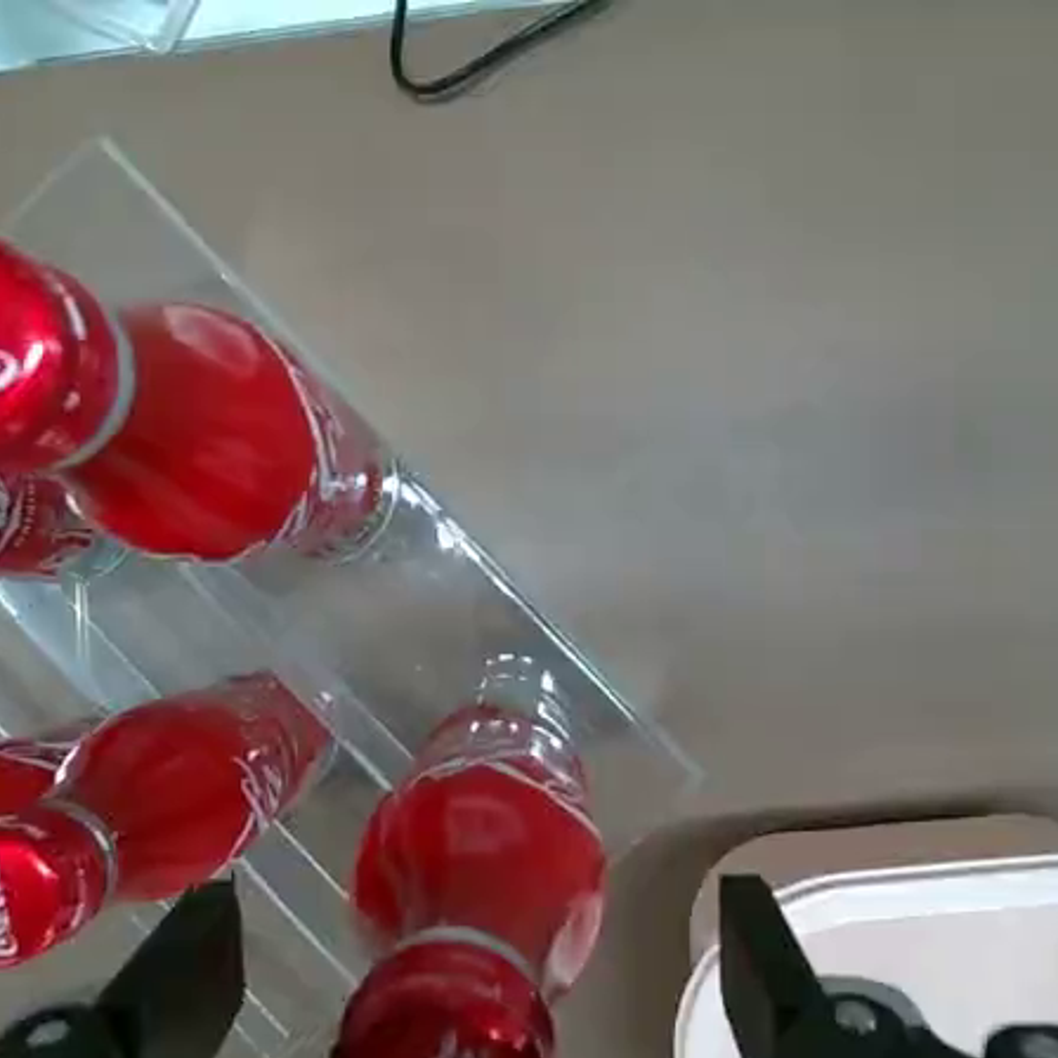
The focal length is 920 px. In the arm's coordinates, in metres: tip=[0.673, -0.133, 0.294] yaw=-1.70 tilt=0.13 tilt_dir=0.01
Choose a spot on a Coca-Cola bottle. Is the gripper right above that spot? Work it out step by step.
Coca-Cola bottle: at (464, 945)
Where the gripper would land: (486, 890)
Error right in the image ~ -0.001 m
Error up in the image ~ 0.005 m (measured in the arm's xy plane; from this camera angle, the point appears below the landing spot)
Image right, in the arm's axes = (cos(yaw), sin(yaw)) = (cos(-1.70), sin(-1.70)) = (-0.129, -0.992)
Image up, in the arm's axes = (-sin(yaw), cos(yaw)) = (0.992, -0.129)
Move = error right * image right + error up * image up = -0.001 * (-0.129, -0.992) + 0.005 * (0.992, -0.129) = (0.005, 0.000) m
Goal = tip + move = (0.673, -0.133) + (0.005, 0.000) = (0.678, -0.133) m
Length of the move = sqrt(0.005**2 + 0.000**2) = 0.005 m
Lined up (within 0.02 m)? 0.005 < 0.02, so yes
